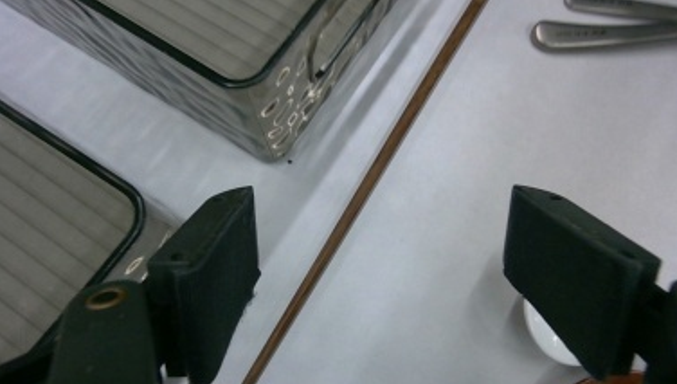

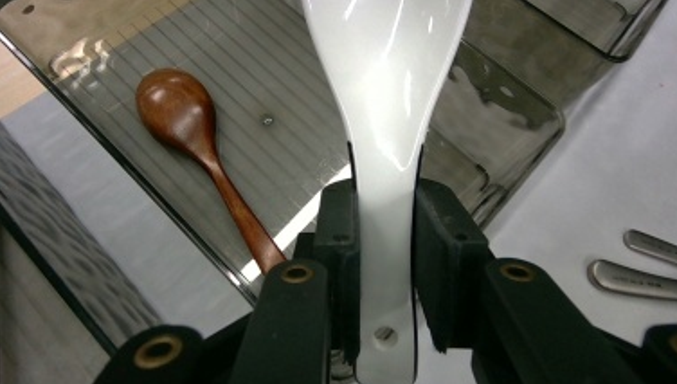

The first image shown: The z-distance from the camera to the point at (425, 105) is 21 cm.
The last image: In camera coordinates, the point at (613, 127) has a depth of 27 cm.
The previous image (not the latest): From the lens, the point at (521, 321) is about 18 cm away.
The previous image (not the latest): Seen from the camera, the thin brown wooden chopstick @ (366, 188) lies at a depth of 19 cm.
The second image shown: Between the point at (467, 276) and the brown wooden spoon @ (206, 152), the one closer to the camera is the point at (467, 276).
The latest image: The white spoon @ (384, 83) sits 8 cm from the camera.
